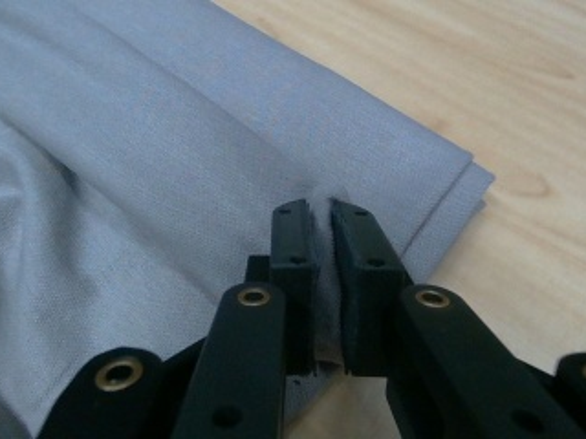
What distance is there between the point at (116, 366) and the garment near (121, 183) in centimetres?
The point at (116, 366) and the garment near (121, 183) are 6.0cm apart.
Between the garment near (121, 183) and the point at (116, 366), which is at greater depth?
Of the two, the garment near (121, 183) and the point at (116, 366), the farther is the garment near (121, 183).
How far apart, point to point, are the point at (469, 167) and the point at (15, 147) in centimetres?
As the crow flies, the point at (469, 167) to the point at (15, 147) is 13.8cm.
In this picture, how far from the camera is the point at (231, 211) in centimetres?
The camera sees the point at (231, 211) at a depth of 10.0cm.
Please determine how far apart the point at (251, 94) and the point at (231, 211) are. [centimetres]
The estimated distance from the point at (231, 211) to the point at (251, 94) is 5.1cm.
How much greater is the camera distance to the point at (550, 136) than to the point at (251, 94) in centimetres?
The difference in camera distance, the point at (550, 136) minus the point at (251, 94), is 2.0cm.
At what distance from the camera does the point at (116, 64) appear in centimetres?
Measured from the camera, the point at (116, 64) is 13.0cm away.
